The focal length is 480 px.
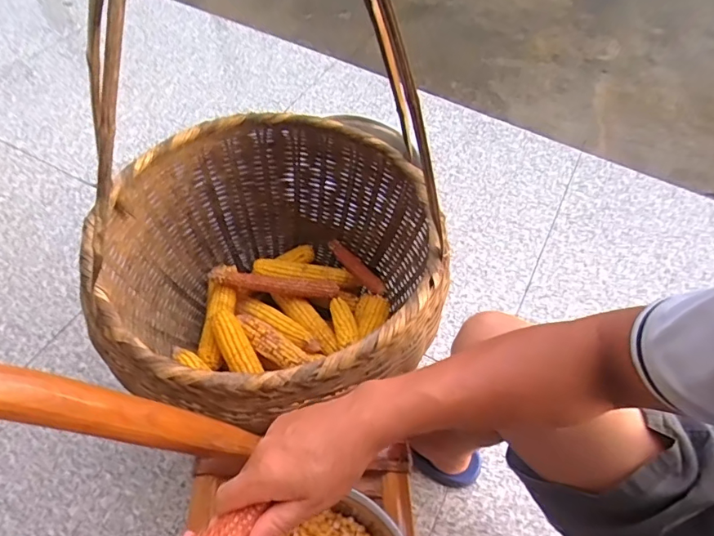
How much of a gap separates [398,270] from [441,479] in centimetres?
38.6

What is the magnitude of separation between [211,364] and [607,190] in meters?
1.077

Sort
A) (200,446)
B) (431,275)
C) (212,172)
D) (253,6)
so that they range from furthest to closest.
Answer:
(253,6) > (212,172) > (431,275) > (200,446)

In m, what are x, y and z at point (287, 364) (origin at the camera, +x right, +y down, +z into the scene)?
(-0.119, 0.165, 0.830)

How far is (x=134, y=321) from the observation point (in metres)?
0.818

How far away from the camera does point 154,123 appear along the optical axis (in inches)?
52.89

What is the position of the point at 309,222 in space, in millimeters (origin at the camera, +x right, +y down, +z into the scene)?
(-103, -98, 1039)

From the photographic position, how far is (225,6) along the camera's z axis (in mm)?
1714

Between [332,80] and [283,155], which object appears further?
[332,80]

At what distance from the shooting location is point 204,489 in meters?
0.557

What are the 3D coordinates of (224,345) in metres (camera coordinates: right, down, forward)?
(-0.233, 0.136, 0.846)

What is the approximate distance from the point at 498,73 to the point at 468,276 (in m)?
1.005

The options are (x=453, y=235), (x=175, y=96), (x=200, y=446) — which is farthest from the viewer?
(x=175, y=96)

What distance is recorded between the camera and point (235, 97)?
142.9cm

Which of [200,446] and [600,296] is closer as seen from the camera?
[200,446]

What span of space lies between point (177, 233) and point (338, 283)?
325 mm

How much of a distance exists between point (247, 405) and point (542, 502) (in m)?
0.336

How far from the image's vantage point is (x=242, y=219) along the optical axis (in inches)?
39.63

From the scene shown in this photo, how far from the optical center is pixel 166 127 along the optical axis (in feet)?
4.379

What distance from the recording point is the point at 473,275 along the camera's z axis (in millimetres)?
1108

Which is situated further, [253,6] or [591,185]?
[253,6]

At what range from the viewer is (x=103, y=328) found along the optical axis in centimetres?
58.1

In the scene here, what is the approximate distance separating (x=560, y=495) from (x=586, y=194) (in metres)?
0.972
